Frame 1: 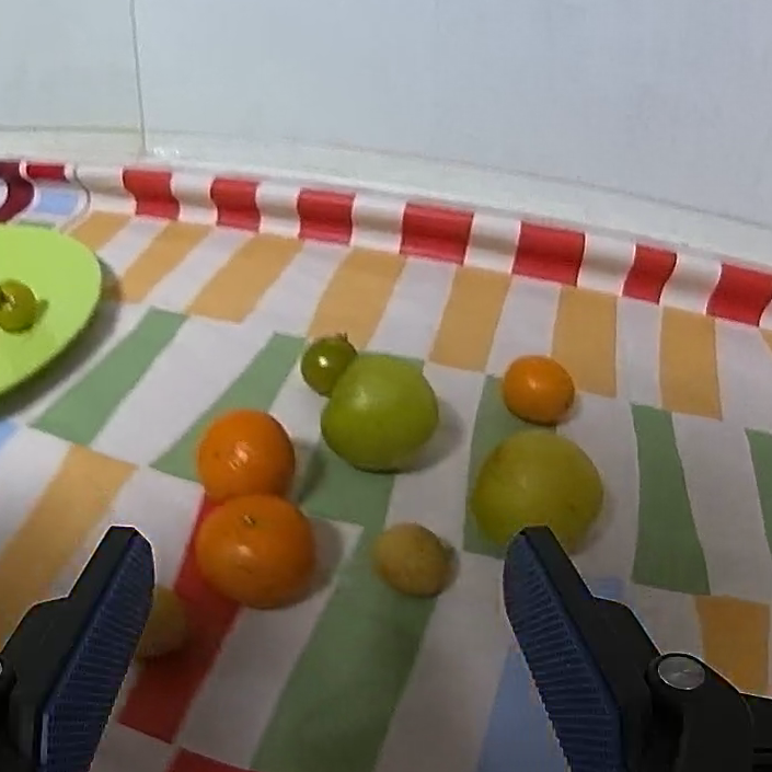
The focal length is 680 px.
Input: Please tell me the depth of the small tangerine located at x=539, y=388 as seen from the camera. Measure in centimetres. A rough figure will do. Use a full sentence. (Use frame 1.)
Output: The estimated depth of the small tangerine located at x=539, y=388 from the camera is 31 cm.
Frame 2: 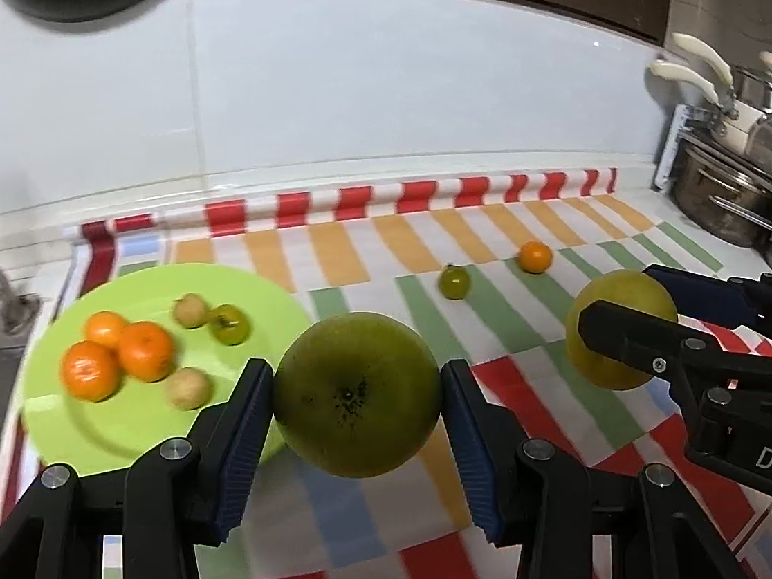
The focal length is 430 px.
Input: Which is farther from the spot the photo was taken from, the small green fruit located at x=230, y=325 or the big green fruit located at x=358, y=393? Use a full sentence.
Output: Given the small green fruit located at x=230, y=325 and the big green fruit located at x=358, y=393, the farther one from the lens is the small green fruit.
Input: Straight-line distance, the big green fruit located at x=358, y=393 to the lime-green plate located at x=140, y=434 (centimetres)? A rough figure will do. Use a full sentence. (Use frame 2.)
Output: A string stretched from the big green fruit located at x=358, y=393 to the lime-green plate located at x=140, y=434 would measure 20 cm.
